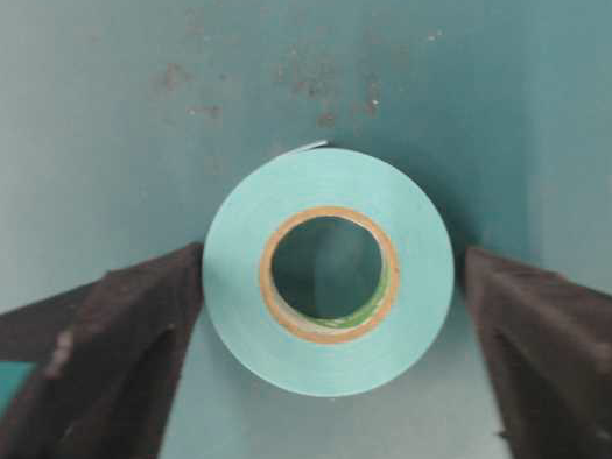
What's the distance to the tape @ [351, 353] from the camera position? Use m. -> approximately 0.168 metres
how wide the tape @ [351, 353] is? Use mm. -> approximately 55 millimetres
